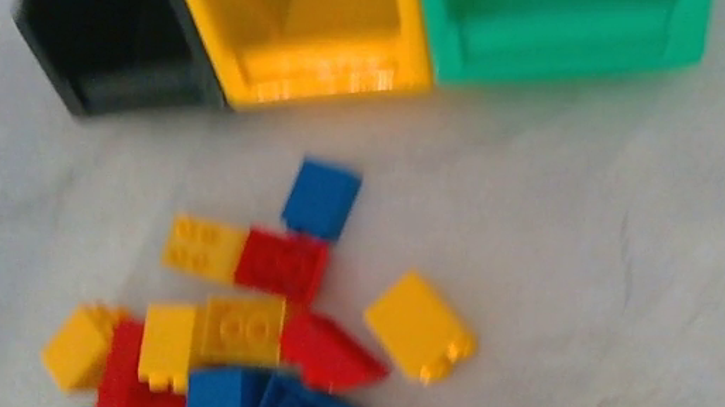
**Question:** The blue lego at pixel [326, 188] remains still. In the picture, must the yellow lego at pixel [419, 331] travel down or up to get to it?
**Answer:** Up.

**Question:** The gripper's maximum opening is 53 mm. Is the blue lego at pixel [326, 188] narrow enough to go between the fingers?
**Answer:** Yes.

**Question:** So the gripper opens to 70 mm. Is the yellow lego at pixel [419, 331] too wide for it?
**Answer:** No.

